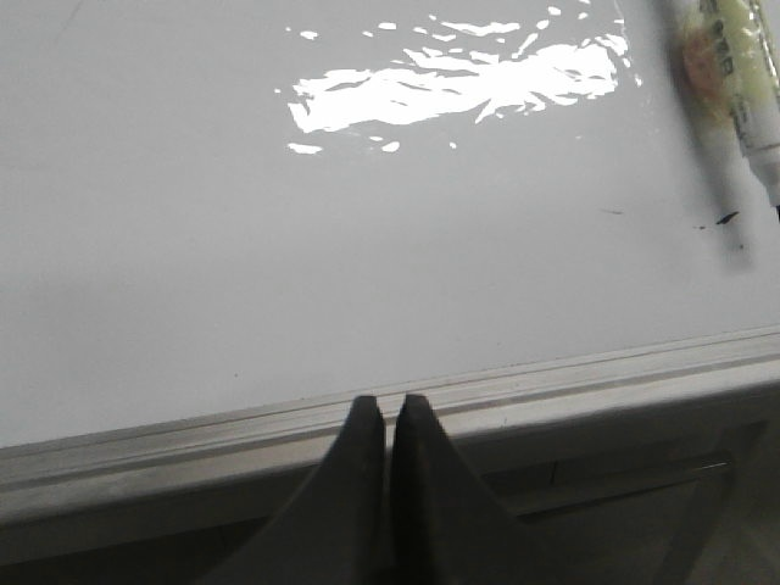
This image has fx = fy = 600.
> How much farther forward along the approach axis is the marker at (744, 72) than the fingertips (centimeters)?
about 10.3 cm
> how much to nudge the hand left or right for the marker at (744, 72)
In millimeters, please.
right 114 mm
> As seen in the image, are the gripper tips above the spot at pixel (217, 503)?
yes
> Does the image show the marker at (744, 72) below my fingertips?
no
